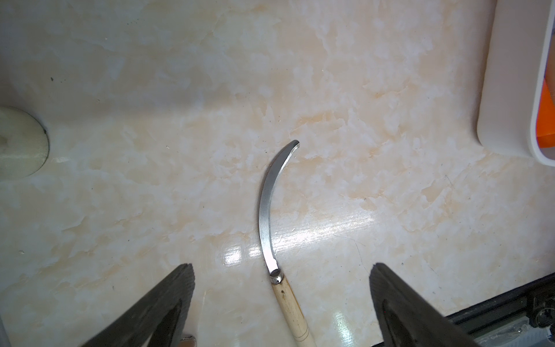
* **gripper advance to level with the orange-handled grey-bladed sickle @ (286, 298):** 8.4 centimetres
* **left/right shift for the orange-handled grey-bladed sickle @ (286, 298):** 0.8 centimetres right
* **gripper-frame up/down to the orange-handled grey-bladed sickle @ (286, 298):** 15.9 centimetres down
